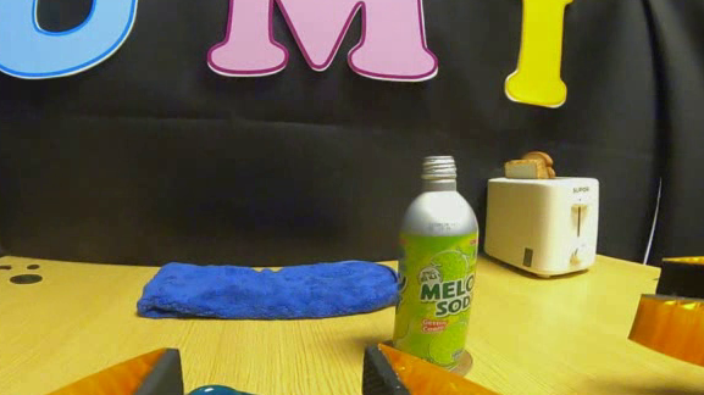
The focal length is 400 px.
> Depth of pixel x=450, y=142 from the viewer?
Looks like 0.657m.
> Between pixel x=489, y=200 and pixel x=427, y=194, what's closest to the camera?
Pixel x=427, y=194, I think.
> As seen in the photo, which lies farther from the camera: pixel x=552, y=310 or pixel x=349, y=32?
Pixel x=349, y=32, it's more distant.
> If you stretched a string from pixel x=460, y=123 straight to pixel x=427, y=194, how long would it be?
Close to 0.397m.
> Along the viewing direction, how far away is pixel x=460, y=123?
The depth is 0.649m.
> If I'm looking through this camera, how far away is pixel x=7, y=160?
Maybe 0.465m.
